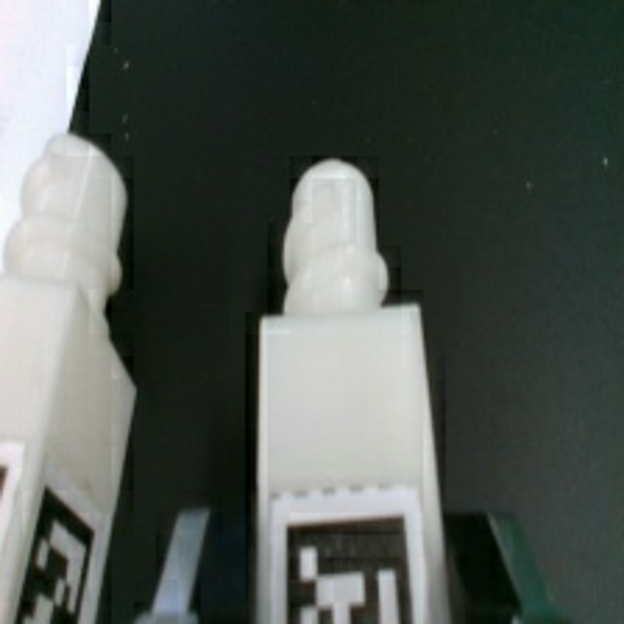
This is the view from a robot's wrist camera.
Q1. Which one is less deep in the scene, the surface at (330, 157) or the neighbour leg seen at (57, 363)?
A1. the neighbour leg seen at (57, 363)

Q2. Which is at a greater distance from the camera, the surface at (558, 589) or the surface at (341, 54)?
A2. the surface at (341, 54)

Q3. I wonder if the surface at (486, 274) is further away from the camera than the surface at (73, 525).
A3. yes

